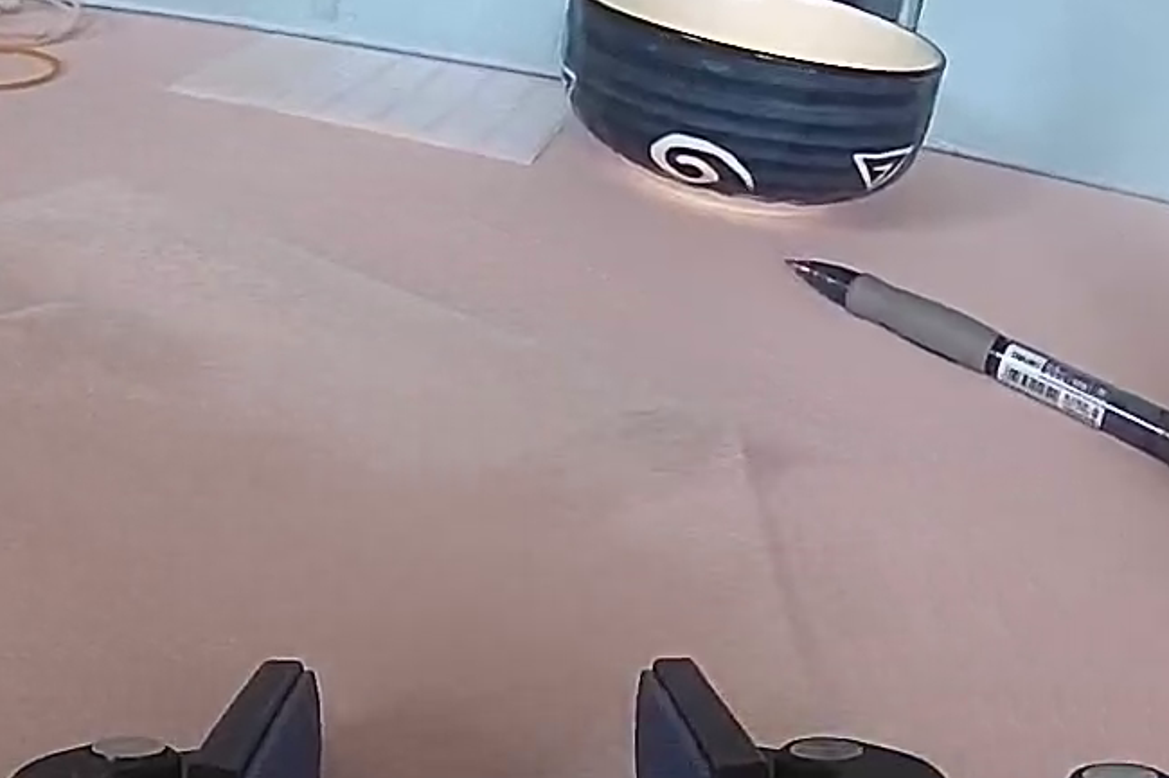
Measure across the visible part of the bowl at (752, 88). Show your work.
True size ≈ 10.6 cm
Edges: (562, 51), (926, 129)
Size in pixels = √((926 − 562)² + (129 − 51)²) = 372 px
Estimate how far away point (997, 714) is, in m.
0.20
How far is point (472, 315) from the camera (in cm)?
29.8
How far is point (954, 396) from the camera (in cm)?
29.2
